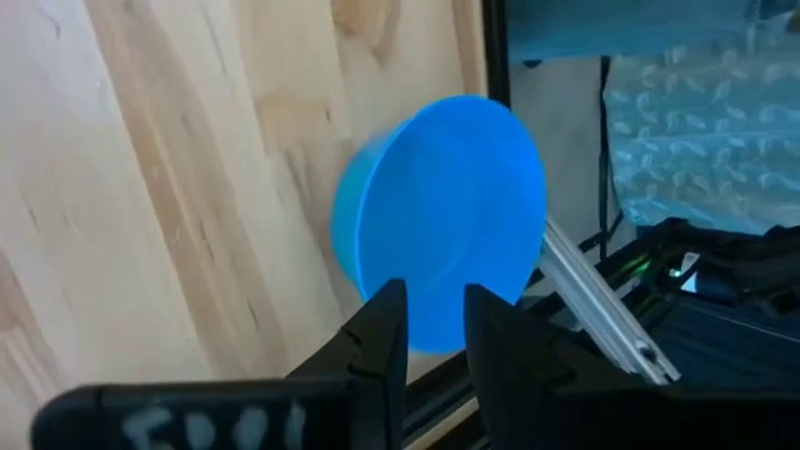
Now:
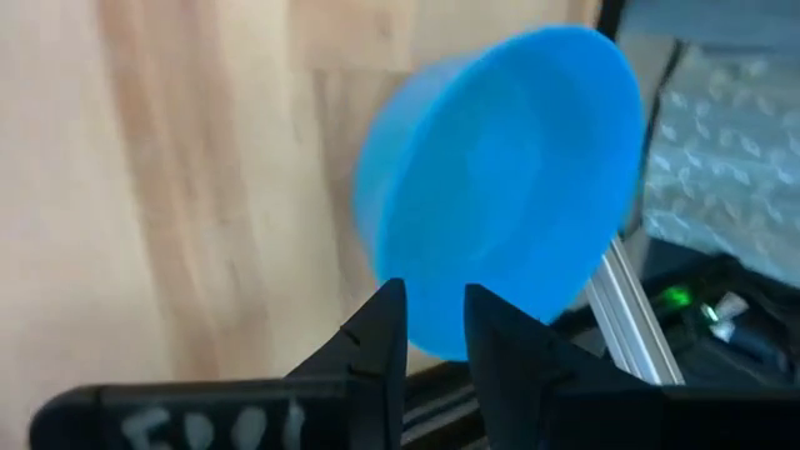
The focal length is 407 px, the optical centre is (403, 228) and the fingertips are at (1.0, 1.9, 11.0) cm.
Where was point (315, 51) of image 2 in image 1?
[282, 139]
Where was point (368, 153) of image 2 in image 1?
[336, 201]
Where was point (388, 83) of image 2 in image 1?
[341, 150]
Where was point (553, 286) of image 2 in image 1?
[508, 271]
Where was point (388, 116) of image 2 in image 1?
[347, 175]
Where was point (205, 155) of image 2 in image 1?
[217, 227]
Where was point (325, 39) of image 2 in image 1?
[288, 129]
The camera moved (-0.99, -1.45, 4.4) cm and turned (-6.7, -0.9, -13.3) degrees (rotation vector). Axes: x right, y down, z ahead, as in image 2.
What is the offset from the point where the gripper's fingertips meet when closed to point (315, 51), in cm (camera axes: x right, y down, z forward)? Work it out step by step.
Match in image 1: (282, 139)
Lens distortion: small
Without the rotation = (282, 139) rotated by (6.7, 0.9, 13.3) degrees = (315, 62)
Shift in y = 62 - 51 = 11 px
Pixels from centre = 62 - 228 = -166 px
Depth = (focal length * move down - pixels from centre * move ahead) / shift = (407 * (-1.45) - (-166) * 4.4) / 11 = (-590.15 - (-730.4)) / 11 = 140.25 / 11 = 12.8 cm
Right of the camera = (x - centre x) * depth / focal length = (315 - 403) * 12.8 / 407 = -2.8 cm
Down from the camera = (y - centre y) * depth / focal length = (51 - 228) * 12.8 / 407 = -5.6 cm
Offset = (right, down, depth) - fingertips = (-2.8, -5.6, 12.8) - (1.0, 1.9, 11.0) = (-3.8, -7.5, 1.8) cm
Between the fingers? no
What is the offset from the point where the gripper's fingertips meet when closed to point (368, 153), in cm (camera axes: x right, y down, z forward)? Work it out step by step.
Match in image 1: (336, 201)
Lens distortion: small
Without the rotation = (336, 201) rotated by (6.7, 0.9, 13.3) degrees = (355, 139)
Shift in y = 139 - 153 = -14 px
Pixels from centre = 139 - 228 = -89 px
Depth = (focal length * move down - pixels from centre * move ahead) / shift = (407 * (-1.45) - (-89) * 4.4) / (-14) = (-590.15 - (-391.6)) / (-14) = -198.55 / (-14) = 14.2 cm
Right of the camera = (x - centre x) * depth / focal length = (368 - 403) * 14.2 / 407 = -1.2 cm
Down from the camera = (y - centre y) * depth / focal length = (153 - 228) * 14.2 / 407 = -2.6 cm
Offset = (right, down, depth) - fingertips = (-1.2, -2.6, 14.2) - (1.0, 1.9, 11.0) = (-2.2, -4.5, 3.2) cm
Between the fingers? no
